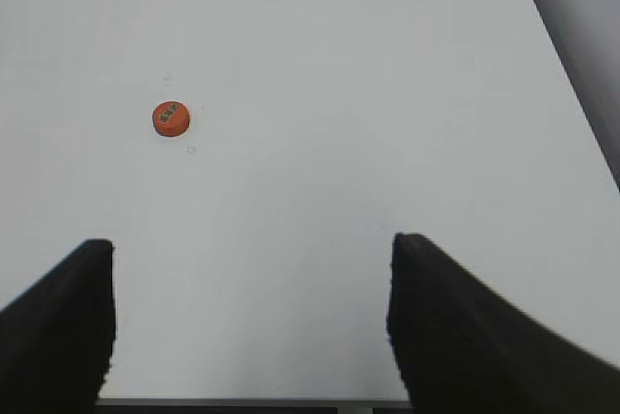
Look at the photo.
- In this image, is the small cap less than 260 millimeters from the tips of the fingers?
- no
